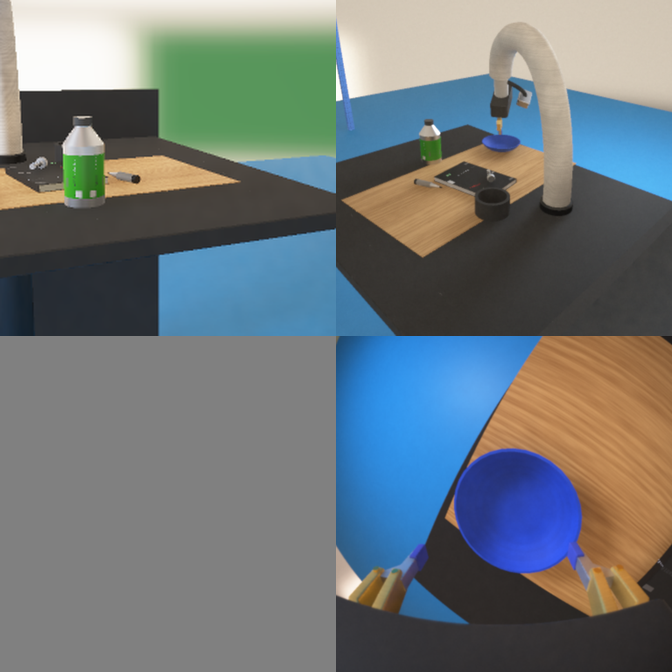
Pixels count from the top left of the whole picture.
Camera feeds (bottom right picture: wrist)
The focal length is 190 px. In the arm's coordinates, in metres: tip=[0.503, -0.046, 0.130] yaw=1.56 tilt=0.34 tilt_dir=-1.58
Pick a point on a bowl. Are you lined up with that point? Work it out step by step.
Bowl: at (518, 511)
Going straight down, the gripper lands at: (528, 506)
Offset right in the picture ~ -0.013 m
Offset up in the picture ~ -0.006 m
Picture right, in the arm's axes = (cos(yaw), sin(yaw)) = (cos(1.56), sin(1.56)) = (0.011, 1.000)
Picture up, in the arm's axes = (-sin(yaw), cos(yaw)) = (-1.000, 0.011)
Move = offset right * picture right + offset up * picture up = -0.013 * (0.011, 1.000) + (-0.006) * (-1.000, 0.011) = (0.006, -0.013) m
Goal = tip + move = (0.503, -0.046) + (0.006, -0.013) = (0.509, -0.059) m
Length of the move = sqrt(0.006**2 + (-0.013)**2) = 0.014 m
Lined up (within 0.02 m)? 0.014 < 0.02, so yes
